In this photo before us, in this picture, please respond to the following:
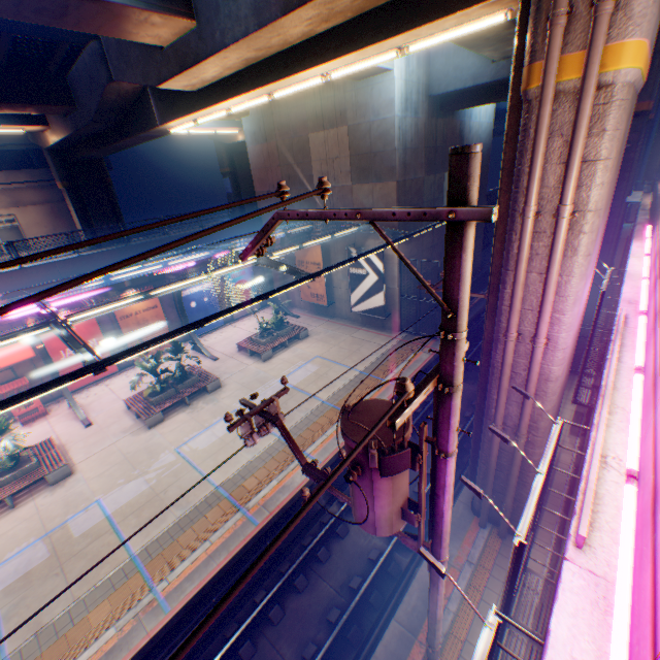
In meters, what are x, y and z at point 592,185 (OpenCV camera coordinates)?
(4.41, -2.44, 5.55)

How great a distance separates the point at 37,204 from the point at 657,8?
42578 mm

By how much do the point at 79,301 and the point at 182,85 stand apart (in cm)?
1298

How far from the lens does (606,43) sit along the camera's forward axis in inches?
187

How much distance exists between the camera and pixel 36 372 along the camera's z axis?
56.9 ft

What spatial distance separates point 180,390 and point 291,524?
16.9 metres

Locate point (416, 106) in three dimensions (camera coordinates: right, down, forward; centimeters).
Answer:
(460, -1193, 1764)

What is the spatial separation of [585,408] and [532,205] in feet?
38.8

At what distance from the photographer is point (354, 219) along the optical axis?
9.27 ft

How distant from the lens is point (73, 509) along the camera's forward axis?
38.7 ft

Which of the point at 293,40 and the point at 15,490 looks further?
the point at 15,490

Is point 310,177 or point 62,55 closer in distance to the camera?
point 62,55

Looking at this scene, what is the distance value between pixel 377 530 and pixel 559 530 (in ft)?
27.3

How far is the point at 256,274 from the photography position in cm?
2664

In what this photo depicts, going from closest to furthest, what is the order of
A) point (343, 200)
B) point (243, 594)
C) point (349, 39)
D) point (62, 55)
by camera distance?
point (349, 39) → point (243, 594) → point (62, 55) → point (343, 200)

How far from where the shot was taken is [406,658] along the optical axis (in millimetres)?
7387

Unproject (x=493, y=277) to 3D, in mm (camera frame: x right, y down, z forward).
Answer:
(3922, -1250, 7918)

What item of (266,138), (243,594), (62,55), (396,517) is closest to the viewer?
(396,517)

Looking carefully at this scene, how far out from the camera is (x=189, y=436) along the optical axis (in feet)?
48.0

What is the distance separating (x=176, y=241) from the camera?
207 cm

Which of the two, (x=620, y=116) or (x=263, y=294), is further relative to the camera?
(x=263, y=294)

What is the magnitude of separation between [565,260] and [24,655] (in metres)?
15.3

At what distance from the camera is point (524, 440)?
8.20 meters
